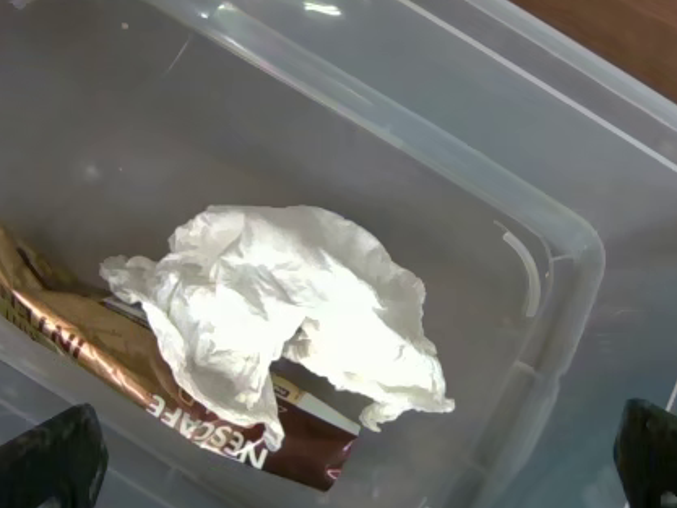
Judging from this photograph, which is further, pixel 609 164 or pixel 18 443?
pixel 609 164

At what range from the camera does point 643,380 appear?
16.4cm

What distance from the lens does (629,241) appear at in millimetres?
206

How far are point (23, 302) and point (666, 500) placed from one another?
197mm

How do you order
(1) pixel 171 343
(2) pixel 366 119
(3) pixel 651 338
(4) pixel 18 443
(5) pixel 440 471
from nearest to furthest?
(4) pixel 18 443
(3) pixel 651 338
(1) pixel 171 343
(5) pixel 440 471
(2) pixel 366 119

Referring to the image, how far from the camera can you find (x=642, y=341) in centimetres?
17.7

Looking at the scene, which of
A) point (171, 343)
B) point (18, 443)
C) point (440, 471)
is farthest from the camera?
point (440, 471)

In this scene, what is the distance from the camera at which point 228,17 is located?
245mm

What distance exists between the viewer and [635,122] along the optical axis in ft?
0.50

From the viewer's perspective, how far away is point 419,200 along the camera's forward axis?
9.41 inches

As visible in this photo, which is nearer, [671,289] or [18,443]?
[18,443]

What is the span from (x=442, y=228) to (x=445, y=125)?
46 millimetres

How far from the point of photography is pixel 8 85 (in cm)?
23.9

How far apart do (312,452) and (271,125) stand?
14.1 centimetres

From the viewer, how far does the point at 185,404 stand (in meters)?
0.19

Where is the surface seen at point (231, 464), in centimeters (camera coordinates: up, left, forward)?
(-8.4, 4.3, 21.4)

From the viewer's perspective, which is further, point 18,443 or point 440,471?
point 440,471

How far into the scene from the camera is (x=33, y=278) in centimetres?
19.5

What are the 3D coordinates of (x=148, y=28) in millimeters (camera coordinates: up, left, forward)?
(105, 88, 248)

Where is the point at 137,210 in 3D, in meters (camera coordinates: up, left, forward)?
(0.019, 0.087, 0.232)

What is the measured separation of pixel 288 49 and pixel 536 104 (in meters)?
0.12

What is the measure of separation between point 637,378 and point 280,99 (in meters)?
0.18

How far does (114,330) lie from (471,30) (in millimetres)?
160
